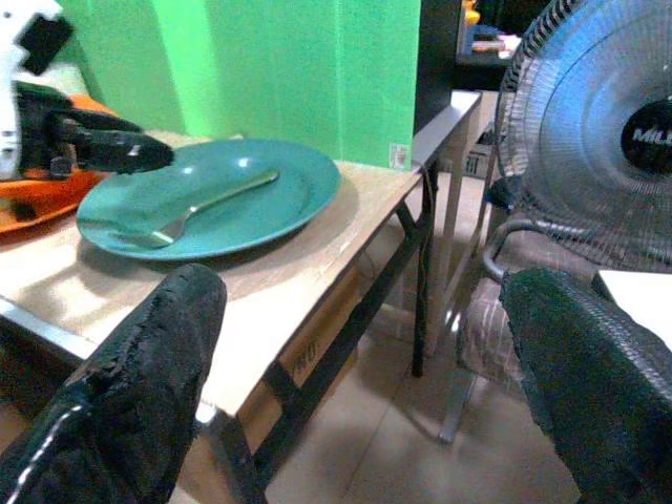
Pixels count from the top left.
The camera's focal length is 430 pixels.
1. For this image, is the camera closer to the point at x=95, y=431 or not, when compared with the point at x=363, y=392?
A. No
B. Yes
B.
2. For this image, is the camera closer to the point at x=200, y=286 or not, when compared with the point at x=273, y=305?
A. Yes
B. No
A.
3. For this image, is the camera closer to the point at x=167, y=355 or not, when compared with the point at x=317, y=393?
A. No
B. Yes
B.
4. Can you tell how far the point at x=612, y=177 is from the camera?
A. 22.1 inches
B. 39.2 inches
A.
